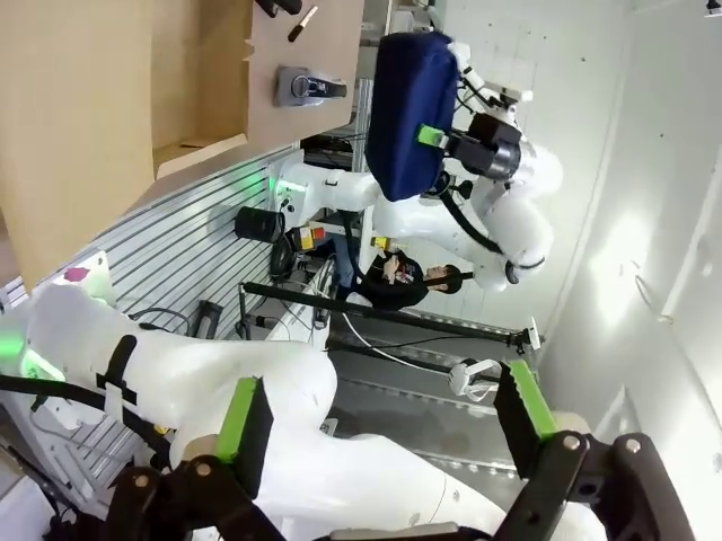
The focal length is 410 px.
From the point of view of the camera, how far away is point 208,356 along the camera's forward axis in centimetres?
40.2

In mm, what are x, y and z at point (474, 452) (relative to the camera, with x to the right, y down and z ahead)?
(838, 1318, 2818)

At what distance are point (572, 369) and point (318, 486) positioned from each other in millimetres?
3256

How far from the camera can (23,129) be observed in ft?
0.476

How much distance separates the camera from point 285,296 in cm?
81.5

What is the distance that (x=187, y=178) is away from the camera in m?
0.507

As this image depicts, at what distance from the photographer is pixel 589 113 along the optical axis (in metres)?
2.840

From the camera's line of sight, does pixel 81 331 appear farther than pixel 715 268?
No

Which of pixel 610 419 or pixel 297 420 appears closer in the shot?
pixel 297 420

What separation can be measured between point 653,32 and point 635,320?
7.007ft

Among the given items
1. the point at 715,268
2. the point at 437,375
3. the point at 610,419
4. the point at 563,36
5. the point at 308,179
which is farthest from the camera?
the point at 437,375

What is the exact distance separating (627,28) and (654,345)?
2.551m

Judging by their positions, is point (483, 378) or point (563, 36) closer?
point (483, 378)

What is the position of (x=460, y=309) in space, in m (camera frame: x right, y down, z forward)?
(0.972, 0.317, 3.992)

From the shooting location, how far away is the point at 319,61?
33.25 inches

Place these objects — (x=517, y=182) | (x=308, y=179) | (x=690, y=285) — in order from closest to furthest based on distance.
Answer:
1. (x=517, y=182)
2. (x=308, y=179)
3. (x=690, y=285)

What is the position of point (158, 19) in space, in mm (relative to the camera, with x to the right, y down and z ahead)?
(-228, -288, 351)

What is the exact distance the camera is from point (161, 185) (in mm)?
453

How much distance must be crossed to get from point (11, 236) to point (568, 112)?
358.7 cm

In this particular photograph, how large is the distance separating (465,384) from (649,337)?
1.422m

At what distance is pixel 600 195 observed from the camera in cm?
304.8

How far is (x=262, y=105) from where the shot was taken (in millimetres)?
660

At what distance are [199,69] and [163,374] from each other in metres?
0.375
